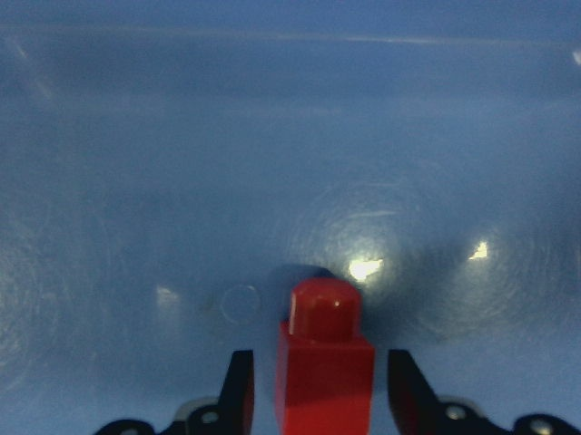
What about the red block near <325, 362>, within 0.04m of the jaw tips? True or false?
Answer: true
